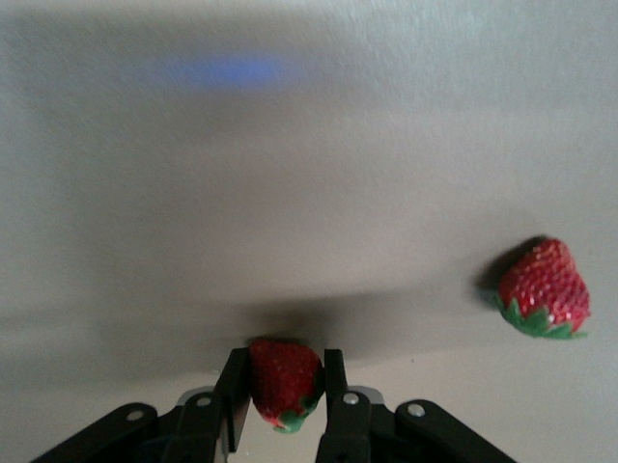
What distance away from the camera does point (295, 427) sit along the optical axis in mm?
144

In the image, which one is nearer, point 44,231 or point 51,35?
point 51,35

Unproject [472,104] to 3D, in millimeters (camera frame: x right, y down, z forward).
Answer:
(52, -41, 119)

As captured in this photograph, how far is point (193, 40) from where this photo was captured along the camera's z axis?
0.10m

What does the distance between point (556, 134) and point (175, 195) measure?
131mm

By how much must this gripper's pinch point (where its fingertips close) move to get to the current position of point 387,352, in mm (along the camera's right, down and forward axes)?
(45, -6, 3)

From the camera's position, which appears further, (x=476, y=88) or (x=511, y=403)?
(x=511, y=403)

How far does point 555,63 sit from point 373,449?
0.13 meters

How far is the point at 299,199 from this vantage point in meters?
0.13

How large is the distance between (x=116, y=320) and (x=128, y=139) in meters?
0.07

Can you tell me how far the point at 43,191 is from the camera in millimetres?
122

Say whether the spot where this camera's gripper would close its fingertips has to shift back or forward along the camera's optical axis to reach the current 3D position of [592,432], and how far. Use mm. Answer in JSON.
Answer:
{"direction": "forward", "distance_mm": 43}

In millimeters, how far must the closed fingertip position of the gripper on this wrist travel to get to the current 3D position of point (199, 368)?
38

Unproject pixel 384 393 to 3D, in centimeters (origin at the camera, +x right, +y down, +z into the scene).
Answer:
(3.5, 7.7, 17.9)

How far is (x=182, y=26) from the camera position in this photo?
0.10 metres

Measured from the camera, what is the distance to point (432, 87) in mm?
116

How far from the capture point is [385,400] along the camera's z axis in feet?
0.60

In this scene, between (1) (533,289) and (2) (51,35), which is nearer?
(2) (51,35)

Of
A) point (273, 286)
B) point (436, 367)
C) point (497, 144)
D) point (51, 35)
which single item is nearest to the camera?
point (51, 35)

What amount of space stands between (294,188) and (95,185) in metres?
0.07

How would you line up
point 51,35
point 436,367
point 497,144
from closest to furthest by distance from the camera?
point 51,35
point 497,144
point 436,367

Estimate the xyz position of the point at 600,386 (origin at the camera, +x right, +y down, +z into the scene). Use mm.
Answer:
(148, 79, 189)

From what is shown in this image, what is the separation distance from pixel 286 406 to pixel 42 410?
0.12 m

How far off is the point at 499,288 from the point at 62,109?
16.6cm

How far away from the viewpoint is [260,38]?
106mm

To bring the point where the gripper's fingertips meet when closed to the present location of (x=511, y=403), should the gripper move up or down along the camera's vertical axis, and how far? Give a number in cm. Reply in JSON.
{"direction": "down", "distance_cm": 2.8}

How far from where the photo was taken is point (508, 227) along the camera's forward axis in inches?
5.56
